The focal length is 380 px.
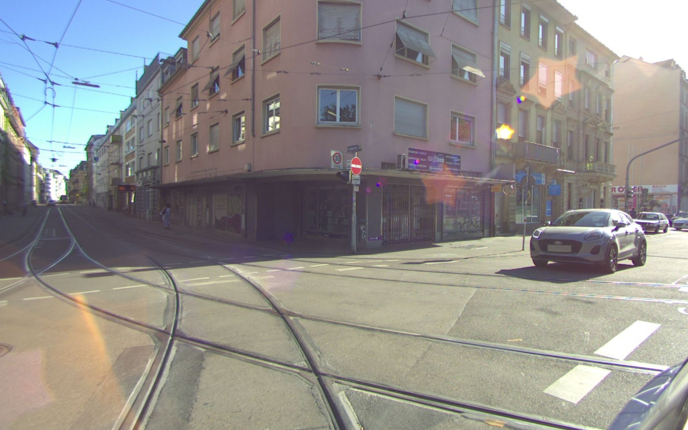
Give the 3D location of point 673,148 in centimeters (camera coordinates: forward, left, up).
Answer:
(5091, -4280, 831)

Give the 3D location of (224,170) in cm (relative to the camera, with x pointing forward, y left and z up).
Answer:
(2075, 653, 233)

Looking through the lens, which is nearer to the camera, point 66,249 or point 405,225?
point 66,249

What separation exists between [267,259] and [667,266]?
1015 cm

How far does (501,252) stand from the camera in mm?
13190

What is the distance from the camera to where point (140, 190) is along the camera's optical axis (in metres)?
39.9

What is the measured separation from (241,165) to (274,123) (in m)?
3.61

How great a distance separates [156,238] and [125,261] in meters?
6.97

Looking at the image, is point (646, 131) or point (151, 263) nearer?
point (151, 263)

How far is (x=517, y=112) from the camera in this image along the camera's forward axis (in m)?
22.4

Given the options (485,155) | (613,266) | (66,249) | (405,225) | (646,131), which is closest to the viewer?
(613,266)

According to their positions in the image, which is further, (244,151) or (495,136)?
(495,136)

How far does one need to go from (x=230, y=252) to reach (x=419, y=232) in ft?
28.9

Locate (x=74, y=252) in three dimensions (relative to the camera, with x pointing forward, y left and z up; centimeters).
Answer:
(1164, 830, -112)

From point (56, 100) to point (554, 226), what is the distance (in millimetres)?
18979

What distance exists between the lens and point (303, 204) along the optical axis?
18.5 m

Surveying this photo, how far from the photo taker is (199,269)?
8578 millimetres

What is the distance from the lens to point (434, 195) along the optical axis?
18035mm

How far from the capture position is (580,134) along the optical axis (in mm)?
28597

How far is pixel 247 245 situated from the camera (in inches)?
558

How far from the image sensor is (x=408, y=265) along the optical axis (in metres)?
9.39

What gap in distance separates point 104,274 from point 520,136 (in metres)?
21.9

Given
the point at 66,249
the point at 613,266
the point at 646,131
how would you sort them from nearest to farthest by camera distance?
the point at 613,266
the point at 66,249
the point at 646,131
